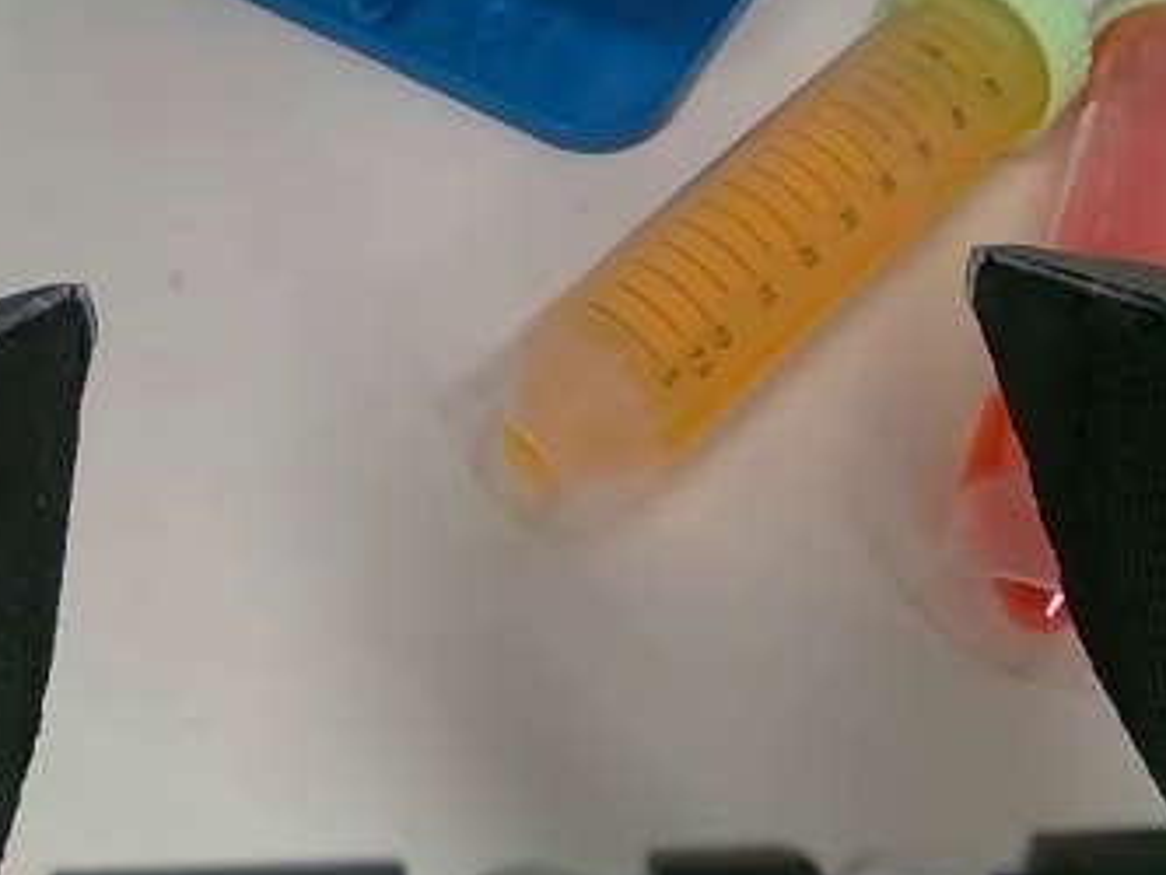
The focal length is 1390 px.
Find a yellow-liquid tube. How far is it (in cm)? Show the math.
Position in the image: (684, 316)
Opposite edges: (714, 163), (843, 302)
Apparent size = sqrt((843 - 714)^2 + (302 - 163)^2) = 190 px
Real size: about 2.9 cm
Depth = focal length * real size / apparent size = 1390 * 2.9 / 190 = 21.2 cm
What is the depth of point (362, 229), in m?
0.229
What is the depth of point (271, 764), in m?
0.180
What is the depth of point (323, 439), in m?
0.206
